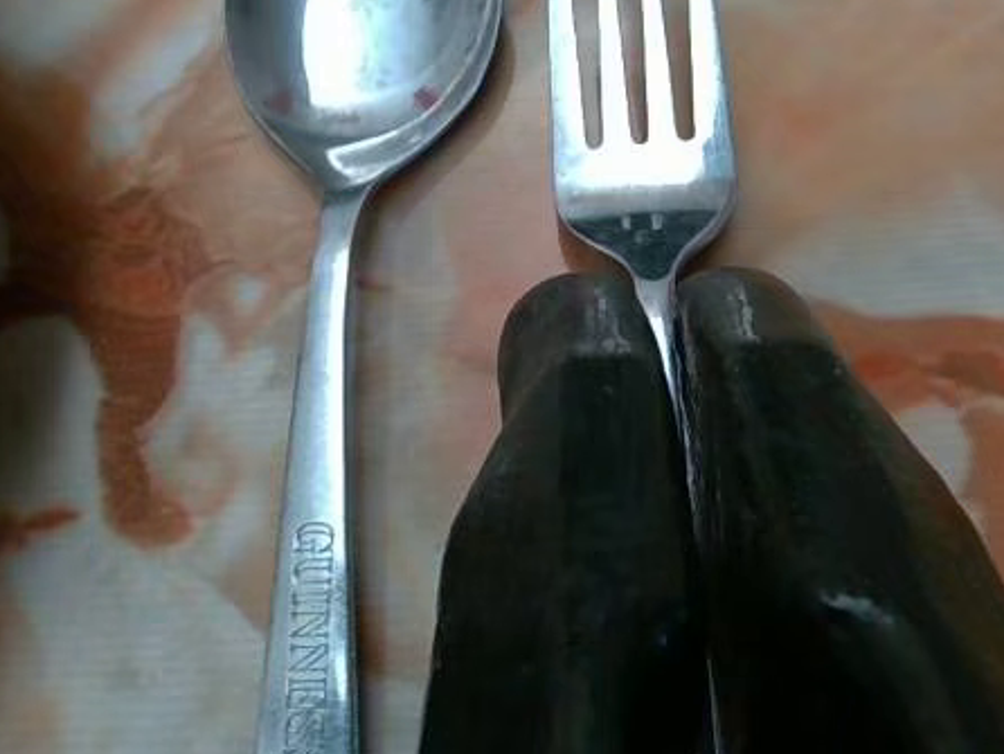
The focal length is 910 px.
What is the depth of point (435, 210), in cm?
12.6
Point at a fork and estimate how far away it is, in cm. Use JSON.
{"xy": [649, 199], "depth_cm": 12.4}
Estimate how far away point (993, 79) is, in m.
0.128
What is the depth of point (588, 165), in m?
0.129
